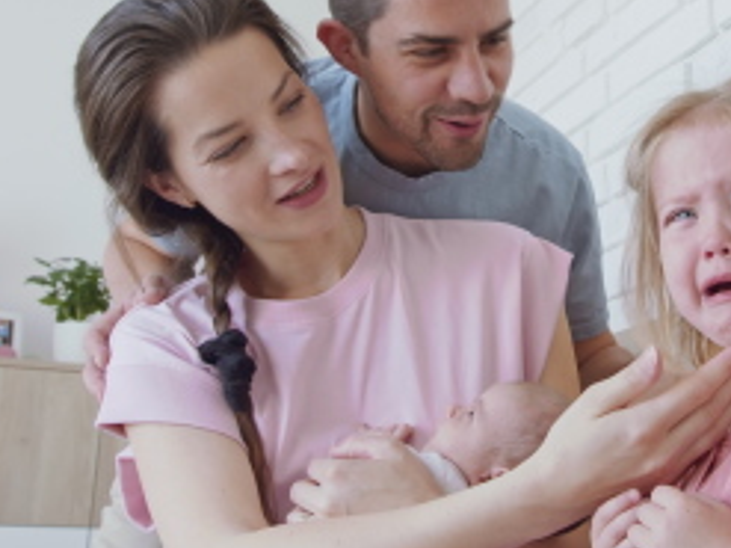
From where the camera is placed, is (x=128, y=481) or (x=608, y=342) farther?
(x=608, y=342)

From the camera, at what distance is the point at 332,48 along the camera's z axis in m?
1.62

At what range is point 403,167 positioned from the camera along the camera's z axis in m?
1.65

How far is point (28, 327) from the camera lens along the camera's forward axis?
3950 millimetres

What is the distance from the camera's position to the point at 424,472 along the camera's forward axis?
1.14 metres

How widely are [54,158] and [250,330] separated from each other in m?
2.91

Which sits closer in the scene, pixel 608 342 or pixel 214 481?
pixel 214 481

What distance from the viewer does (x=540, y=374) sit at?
4.49 feet

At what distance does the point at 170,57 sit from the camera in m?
1.29

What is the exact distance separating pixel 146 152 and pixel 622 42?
1.21 meters

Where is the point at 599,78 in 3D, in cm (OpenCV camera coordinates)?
(48, -41, 234)

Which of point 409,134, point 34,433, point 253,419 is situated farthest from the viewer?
point 34,433

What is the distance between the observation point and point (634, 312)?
1283 mm

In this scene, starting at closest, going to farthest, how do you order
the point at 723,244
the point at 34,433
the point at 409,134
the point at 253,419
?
1. the point at 723,244
2. the point at 253,419
3. the point at 409,134
4. the point at 34,433

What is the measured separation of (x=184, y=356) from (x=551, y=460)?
463mm

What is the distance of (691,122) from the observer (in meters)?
1.08

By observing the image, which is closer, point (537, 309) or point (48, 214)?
point (537, 309)

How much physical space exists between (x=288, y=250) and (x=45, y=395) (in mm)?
2311

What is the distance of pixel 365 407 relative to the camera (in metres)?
1.31

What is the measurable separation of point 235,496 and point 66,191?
122 inches

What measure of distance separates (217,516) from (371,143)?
698 mm

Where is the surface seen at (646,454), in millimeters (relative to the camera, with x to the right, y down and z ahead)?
(226, 146, 920)

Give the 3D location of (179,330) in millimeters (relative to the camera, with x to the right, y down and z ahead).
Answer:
(-194, 58, 1285)
